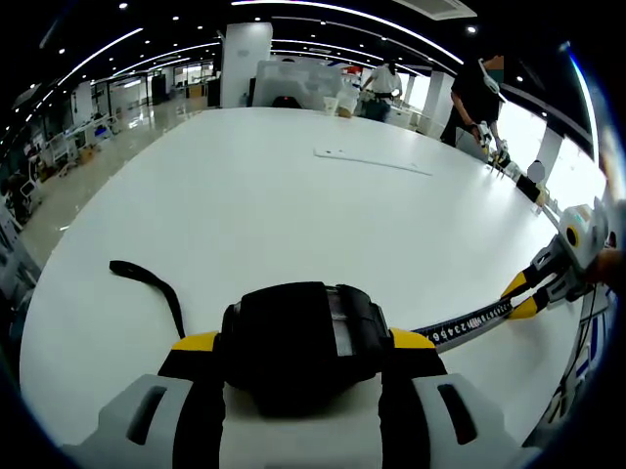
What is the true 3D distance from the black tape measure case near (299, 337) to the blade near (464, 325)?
Roughly 0.187 m

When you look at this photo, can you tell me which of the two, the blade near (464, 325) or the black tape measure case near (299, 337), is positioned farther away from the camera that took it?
The blade

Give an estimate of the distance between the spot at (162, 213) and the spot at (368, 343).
Roughly 0.275 m

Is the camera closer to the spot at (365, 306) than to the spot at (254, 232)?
Yes

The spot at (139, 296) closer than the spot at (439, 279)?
Yes

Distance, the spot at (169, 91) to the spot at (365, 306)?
Roughly 6.220 m

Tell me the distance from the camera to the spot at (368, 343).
Roughly 0.072 m

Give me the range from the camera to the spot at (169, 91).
Roughly 3.414 m

